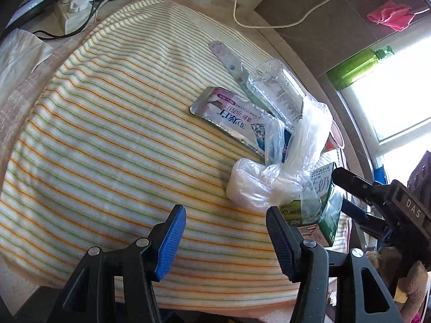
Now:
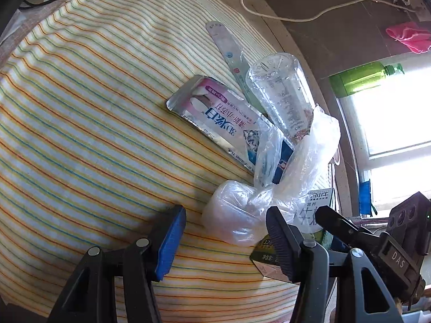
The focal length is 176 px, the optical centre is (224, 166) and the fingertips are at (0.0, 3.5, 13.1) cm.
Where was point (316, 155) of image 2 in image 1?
[311, 134]
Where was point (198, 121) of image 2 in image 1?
[215, 120]
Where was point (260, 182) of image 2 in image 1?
[270, 163]
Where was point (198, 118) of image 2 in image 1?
[215, 118]
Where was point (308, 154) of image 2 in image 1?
[304, 134]
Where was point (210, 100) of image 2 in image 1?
[222, 104]
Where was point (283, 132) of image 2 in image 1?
[284, 122]
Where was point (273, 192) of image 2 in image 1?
[281, 167]
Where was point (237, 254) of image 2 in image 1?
[258, 223]
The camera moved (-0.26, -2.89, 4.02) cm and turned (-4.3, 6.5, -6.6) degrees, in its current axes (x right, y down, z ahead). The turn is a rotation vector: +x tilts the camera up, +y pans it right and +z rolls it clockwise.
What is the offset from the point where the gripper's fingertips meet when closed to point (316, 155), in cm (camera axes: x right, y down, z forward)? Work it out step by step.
Same point in image 1: (311, 134)
Lens distortion: noticeable, but triangulation still works here
Corrected for the turn = (311, 134) rotated by (4.3, -6.5, 6.6) degrees = (292, 131)
Shift in x = 292 - 316 = -24 px
Pixels from centre = 292 - 224 = 68 px
Depth = (focal length * move right - pixels from centre * move ahead) / shift = (176 * (-0.26) - 68 * 4.02) / (-24) = (-45.76 - 273.36) / (-24) = -319.12 / (-24) = 13.3 cm
Right of the camera ≈ 7.7 cm
Down from the camera ≈ -1.0 cm
Offset = (right, down, depth) - fingertips = (7.7, -1.0, 13.3) - (0.0, 3.5, 13.1) = (7.7, -4.5, 0.2) cm
Between the fingers? no
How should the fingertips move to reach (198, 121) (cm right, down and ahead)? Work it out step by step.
Same point in image 1: (215, 120)
Lens distortion: small
Corrected for the turn = (215, 120) rotated by (4.3, -6.5, 6.6) degrees = (201, 103)
Shift in y = 103 - 121 = -18 px
Pixels from centre = 103 - 166 = -63 px
Depth = (focal length * move down - pixels from centre * move ahead) / shift = (176 * (-2.89) - (-63) * 4.02) / (-18) = (-508.64 - (-253.26)) / (-18) = -255.38 / (-18) = 14.2 cm
Right of the camera ≈ -2.2 cm
Down from the camera ≈ -3.8 cm
Offset = (right, down, depth) - fingertips = (-2.2, -3.8, 14.2) - (0.0, 3.5, 13.1) = (-2.2, -7.3, 1.1) cm
Between the fingers? no
